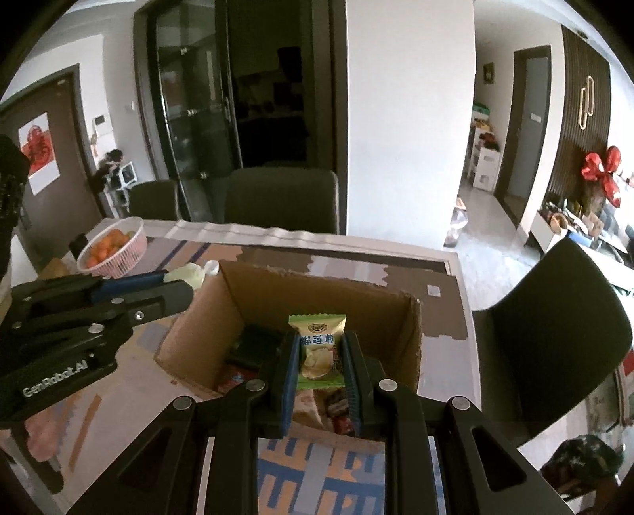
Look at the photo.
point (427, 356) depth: 0.336 meters.
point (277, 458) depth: 0.236 meters.
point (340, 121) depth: 1.030 meters.
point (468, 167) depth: 2.873 meters.
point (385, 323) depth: 0.268 meters.
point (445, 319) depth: 0.387 meters.
